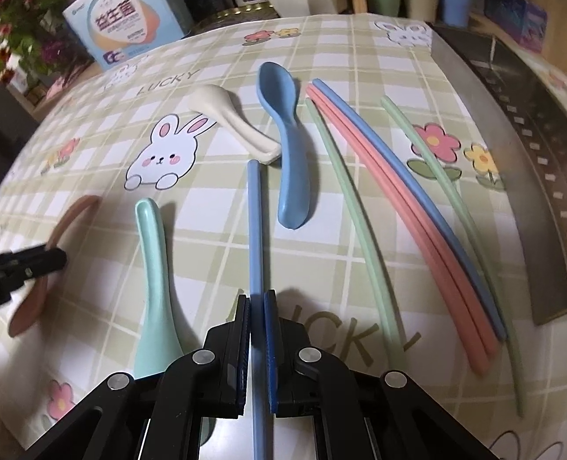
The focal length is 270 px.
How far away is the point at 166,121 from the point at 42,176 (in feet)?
0.741

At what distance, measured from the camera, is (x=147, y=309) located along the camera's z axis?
0.444ft

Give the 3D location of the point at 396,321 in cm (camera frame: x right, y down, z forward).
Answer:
(5.3, 4.1, 11.4)

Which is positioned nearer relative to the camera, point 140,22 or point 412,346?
point 412,346

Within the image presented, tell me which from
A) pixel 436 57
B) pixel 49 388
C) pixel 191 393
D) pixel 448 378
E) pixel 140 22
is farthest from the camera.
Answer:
pixel 140 22

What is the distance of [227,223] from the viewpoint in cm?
15.7

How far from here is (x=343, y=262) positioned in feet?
0.435

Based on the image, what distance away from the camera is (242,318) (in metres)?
0.096

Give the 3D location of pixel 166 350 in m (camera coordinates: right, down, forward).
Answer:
(-0.056, 0.058, 0.114)

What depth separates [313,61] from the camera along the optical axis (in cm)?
23.6

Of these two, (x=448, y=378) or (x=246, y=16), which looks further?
(x=246, y=16)

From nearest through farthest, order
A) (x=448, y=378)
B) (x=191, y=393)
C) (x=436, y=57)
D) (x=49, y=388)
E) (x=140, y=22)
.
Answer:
(x=191, y=393) < (x=448, y=378) < (x=49, y=388) < (x=436, y=57) < (x=140, y=22)

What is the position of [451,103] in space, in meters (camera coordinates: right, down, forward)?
(0.143, -0.106, 0.177)

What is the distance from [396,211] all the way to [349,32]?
26.8 centimetres

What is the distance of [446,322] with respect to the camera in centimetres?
10.8

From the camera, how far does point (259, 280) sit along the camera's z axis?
13.3cm

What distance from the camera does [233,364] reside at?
0.241ft

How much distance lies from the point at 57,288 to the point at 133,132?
172mm

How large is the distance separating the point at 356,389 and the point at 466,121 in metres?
0.206

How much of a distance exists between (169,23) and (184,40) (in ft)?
0.433

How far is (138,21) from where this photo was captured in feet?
1.312

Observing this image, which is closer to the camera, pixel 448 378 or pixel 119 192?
pixel 448 378

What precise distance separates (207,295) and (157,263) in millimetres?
38
